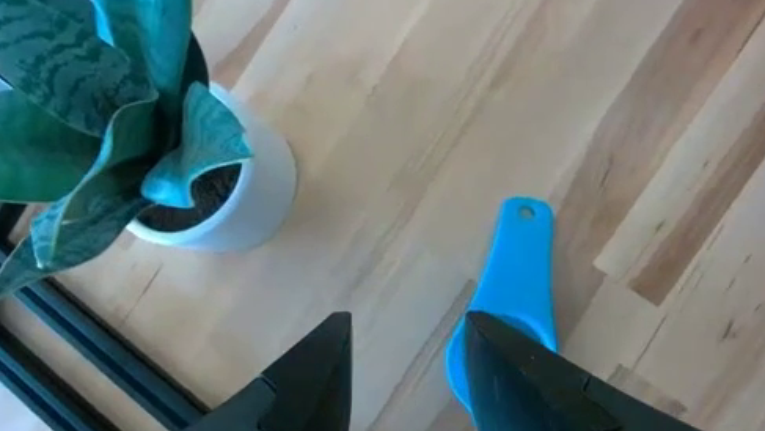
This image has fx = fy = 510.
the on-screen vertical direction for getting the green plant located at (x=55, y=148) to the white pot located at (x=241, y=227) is down
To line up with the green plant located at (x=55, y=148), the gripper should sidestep left.
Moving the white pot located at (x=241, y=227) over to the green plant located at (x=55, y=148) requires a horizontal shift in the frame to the left.
